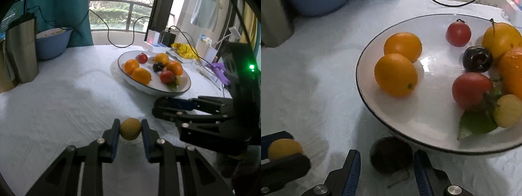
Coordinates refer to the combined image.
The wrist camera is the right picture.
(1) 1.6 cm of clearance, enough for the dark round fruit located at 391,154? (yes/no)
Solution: No.
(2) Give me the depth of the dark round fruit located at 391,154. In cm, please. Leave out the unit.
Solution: 11.4
